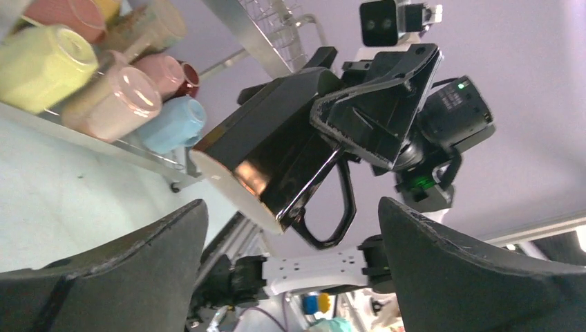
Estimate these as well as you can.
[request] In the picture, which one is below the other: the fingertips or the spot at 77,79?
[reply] the fingertips
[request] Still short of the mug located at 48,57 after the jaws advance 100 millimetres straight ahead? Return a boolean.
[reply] true
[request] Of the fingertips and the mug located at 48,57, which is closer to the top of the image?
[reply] the mug located at 48,57
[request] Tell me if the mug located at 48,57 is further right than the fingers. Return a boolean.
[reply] false
